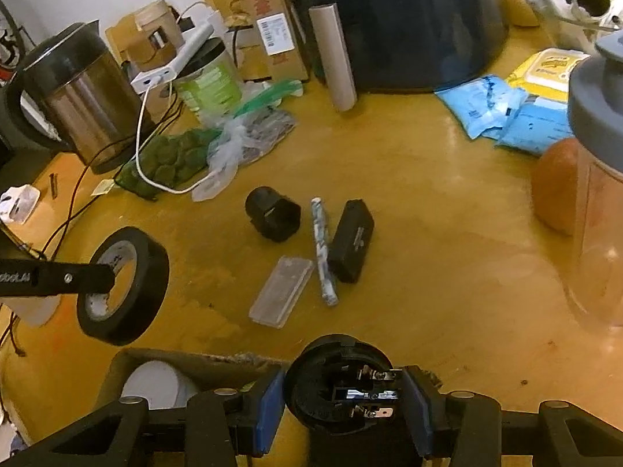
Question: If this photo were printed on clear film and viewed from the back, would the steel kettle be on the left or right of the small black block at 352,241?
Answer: right

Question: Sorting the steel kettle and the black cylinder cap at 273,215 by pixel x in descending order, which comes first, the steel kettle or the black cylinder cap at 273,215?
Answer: the black cylinder cap

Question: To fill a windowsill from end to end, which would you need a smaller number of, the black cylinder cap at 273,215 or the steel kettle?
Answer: the steel kettle

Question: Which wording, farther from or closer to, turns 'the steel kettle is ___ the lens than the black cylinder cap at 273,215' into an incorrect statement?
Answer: closer to

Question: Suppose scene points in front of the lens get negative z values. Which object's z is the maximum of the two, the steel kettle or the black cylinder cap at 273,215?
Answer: the black cylinder cap

